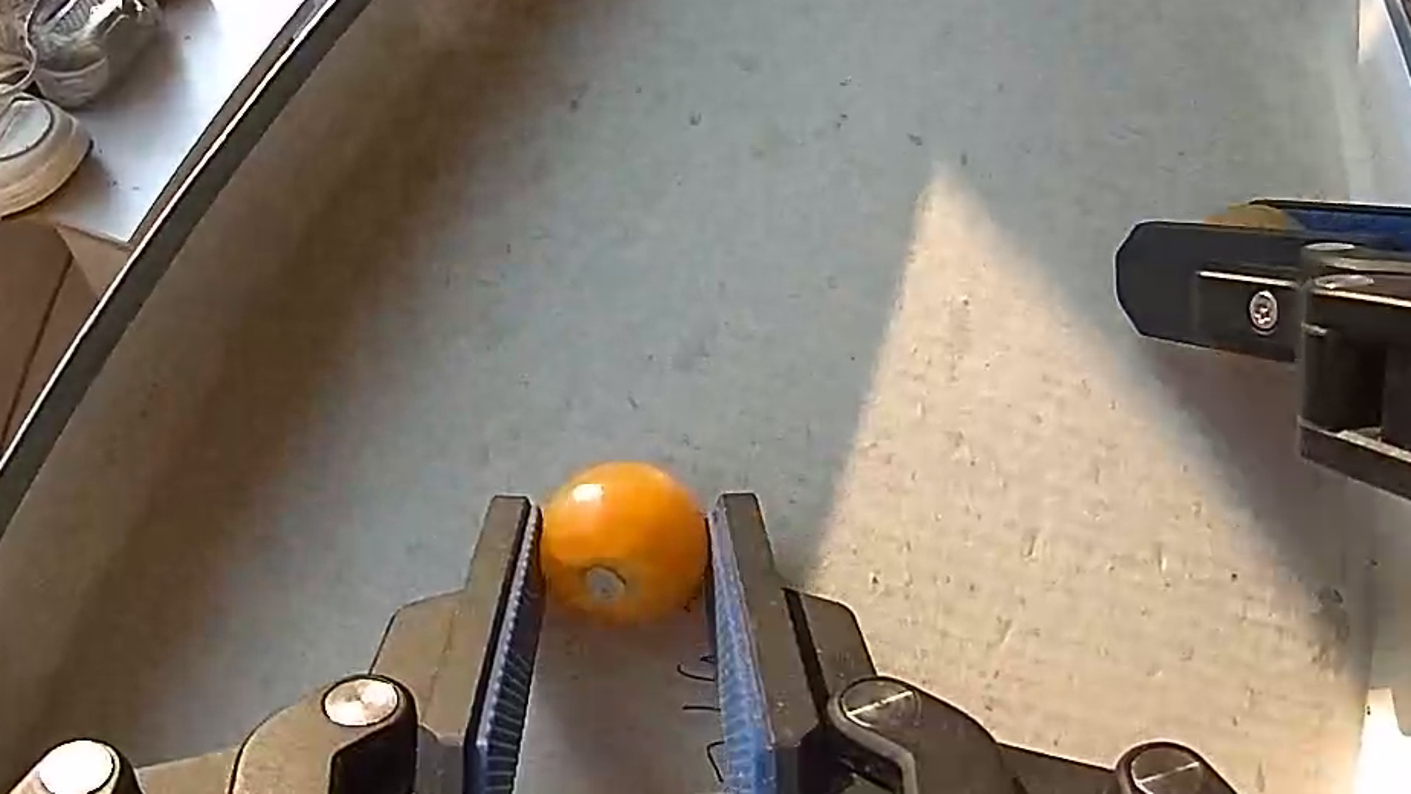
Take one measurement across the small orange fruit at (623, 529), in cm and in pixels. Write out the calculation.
Physical size ≈ 2.0 cm
Endpoints: (623, 463), (623, 622)
Apparent size = 622 - 463 = 159 px
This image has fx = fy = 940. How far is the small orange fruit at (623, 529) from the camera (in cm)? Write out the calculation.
Depth = focal length · physical size / apparent size = 940 · 2.0 / 159 = 11.8 cm
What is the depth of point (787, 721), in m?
0.076
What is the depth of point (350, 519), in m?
0.132
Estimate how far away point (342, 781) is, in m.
0.067
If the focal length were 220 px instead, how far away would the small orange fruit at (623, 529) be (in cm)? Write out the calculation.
Depth = focal length · physical size / apparent size = 220 · 2.0 / 159 = 2.8 cm
